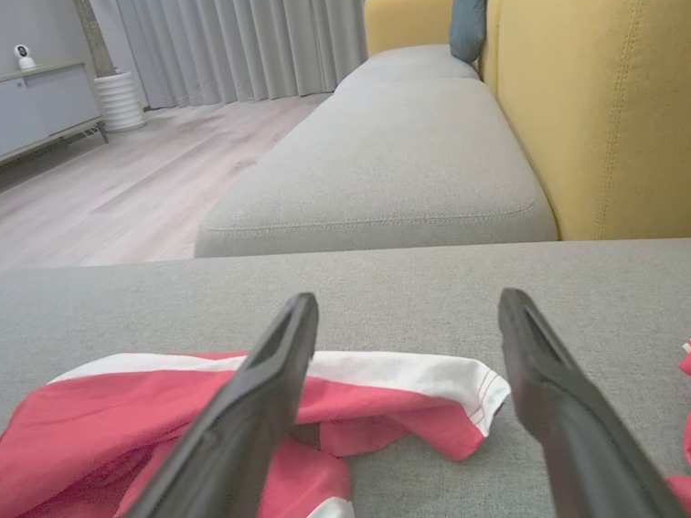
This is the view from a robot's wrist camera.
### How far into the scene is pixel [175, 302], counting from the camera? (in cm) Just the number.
44.2

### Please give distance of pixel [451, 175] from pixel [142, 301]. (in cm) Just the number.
45.9

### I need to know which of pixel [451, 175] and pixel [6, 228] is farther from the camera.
pixel [6, 228]

